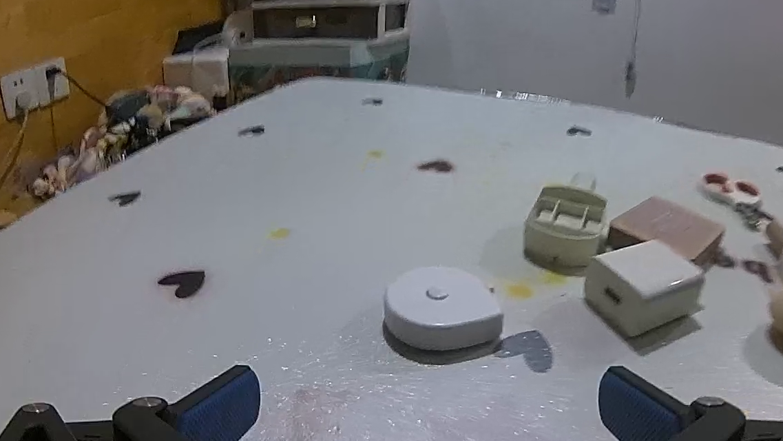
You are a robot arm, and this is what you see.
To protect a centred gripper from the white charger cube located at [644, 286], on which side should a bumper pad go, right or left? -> right
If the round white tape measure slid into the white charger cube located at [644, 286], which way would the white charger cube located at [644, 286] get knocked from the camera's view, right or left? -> right
